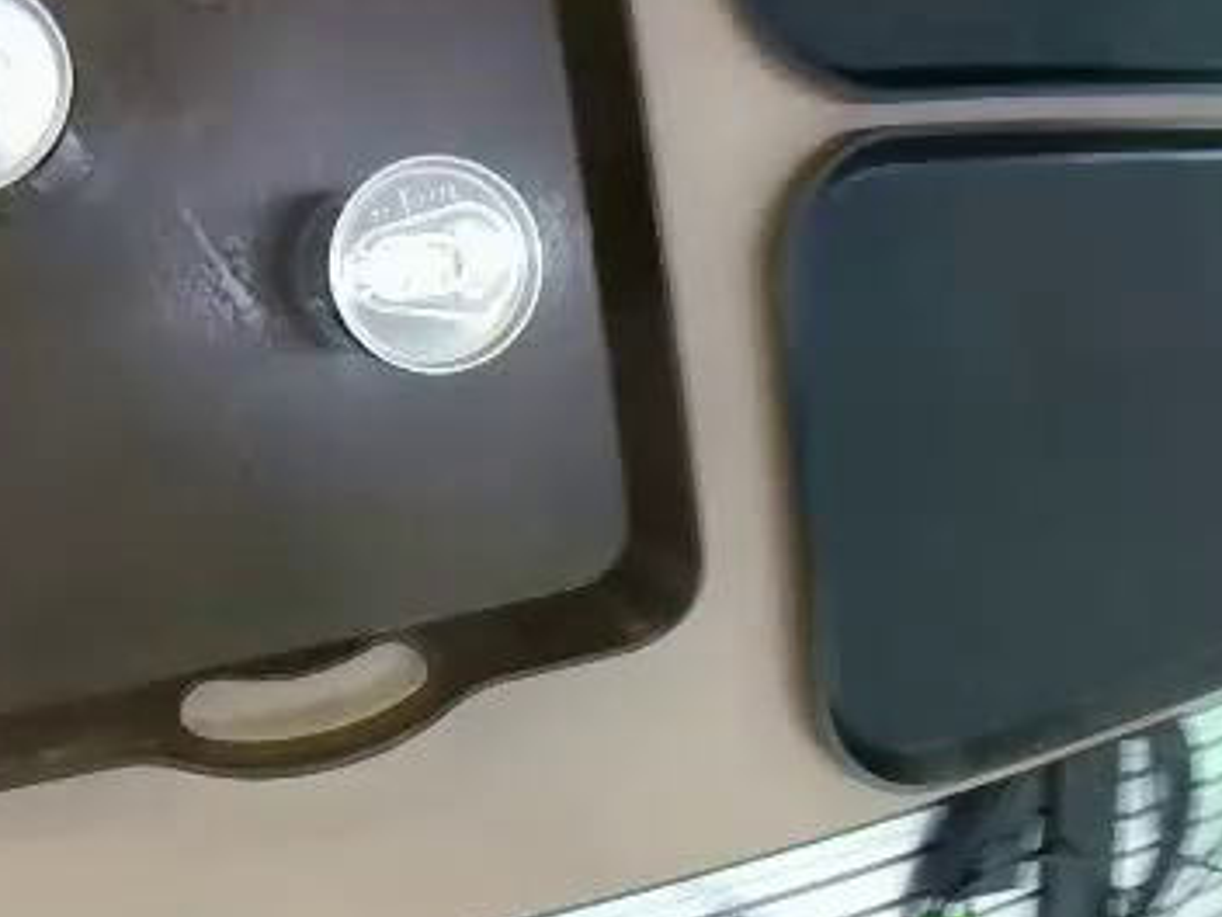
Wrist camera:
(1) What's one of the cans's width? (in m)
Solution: 0.052m
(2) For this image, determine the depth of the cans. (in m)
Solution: 0.286m
